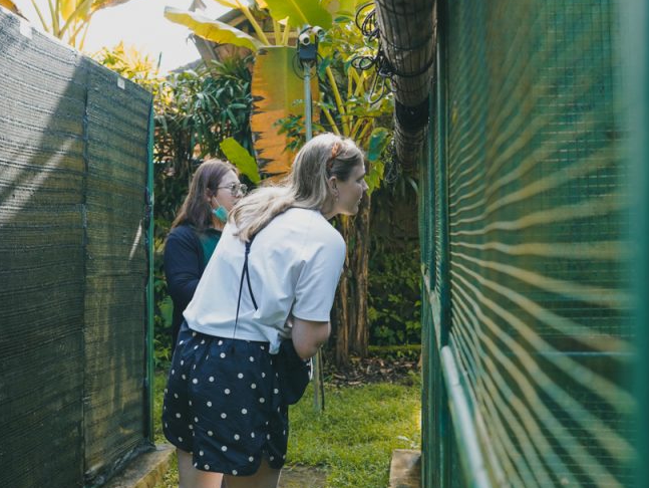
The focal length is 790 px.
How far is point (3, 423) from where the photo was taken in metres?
3.19

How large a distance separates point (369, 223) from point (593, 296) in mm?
7902

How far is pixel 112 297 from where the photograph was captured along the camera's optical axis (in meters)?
4.43

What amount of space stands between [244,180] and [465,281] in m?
7.24

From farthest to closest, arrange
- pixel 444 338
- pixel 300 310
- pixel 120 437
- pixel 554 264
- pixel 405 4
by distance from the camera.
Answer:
pixel 120 437 > pixel 300 310 > pixel 444 338 > pixel 405 4 > pixel 554 264

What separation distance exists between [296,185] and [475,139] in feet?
5.26

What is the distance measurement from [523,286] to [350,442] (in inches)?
209

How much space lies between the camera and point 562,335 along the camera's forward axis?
564 millimetres

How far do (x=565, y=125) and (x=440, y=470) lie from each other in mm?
1312

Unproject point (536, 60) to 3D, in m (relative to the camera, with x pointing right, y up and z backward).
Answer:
(0.16, 0.14, -0.62)

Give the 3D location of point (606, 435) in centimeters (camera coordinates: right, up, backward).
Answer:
(16, -11, -46)

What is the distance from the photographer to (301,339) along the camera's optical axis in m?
2.52

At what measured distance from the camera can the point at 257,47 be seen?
7639mm

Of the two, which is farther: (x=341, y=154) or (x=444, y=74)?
(x=341, y=154)

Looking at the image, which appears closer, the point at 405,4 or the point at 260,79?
the point at 405,4

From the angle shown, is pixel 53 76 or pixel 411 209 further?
pixel 411 209

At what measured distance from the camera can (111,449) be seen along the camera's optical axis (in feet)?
14.6

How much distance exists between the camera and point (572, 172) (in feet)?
1.76

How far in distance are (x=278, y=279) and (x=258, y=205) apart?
30 cm

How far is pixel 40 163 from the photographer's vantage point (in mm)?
3542

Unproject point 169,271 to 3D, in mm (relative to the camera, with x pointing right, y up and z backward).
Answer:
(-744, -131, -3731)

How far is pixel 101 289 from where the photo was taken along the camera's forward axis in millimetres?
4264

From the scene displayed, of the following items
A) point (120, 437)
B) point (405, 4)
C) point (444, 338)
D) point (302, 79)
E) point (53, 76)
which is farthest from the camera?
point (302, 79)
